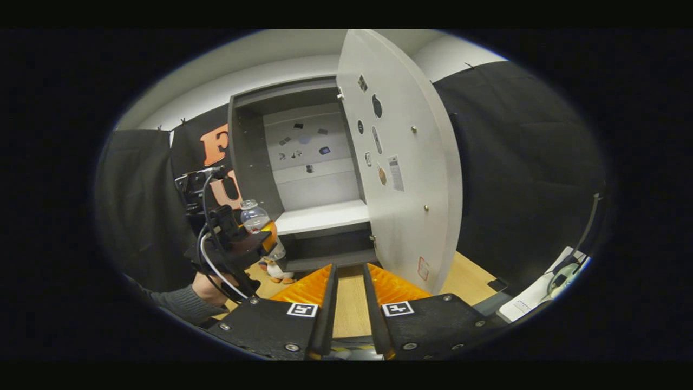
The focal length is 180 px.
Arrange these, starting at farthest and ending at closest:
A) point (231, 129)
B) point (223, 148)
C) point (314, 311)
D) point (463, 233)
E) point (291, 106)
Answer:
1. point (463, 233)
2. point (223, 148)
3. point (291, 106)
4. point (231, 129)
5. point (314, 311)

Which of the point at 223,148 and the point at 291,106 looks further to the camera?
the point at 223,148

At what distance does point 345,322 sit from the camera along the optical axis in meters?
0.43

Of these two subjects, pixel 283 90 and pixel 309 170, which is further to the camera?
pixel 309 170

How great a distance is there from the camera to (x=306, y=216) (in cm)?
69.8

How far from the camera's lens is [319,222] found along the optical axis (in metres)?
0.60

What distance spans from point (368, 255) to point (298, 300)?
657 mm

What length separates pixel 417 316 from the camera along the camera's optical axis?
58 millimetres

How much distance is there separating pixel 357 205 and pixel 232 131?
23.93 inches

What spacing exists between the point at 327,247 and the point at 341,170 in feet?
1.47

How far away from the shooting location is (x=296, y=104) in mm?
658

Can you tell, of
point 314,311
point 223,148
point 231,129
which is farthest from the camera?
point 223,148

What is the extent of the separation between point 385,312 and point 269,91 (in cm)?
69.7

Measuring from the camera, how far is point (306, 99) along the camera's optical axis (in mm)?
619

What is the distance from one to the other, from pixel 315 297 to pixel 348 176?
810mm

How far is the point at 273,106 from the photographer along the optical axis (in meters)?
0.60

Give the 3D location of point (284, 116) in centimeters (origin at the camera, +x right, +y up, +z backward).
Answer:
(-31.3, 46.7, -72.6)

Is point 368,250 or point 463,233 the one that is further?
point 463,233

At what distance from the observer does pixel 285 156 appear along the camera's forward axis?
2.584 feet

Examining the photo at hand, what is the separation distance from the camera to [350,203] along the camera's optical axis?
82.0 cm

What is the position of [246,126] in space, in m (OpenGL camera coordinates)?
(-0.390, 0.320, -0.527)

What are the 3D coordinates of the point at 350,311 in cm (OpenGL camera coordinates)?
(0.9, -44.3, -47.9)
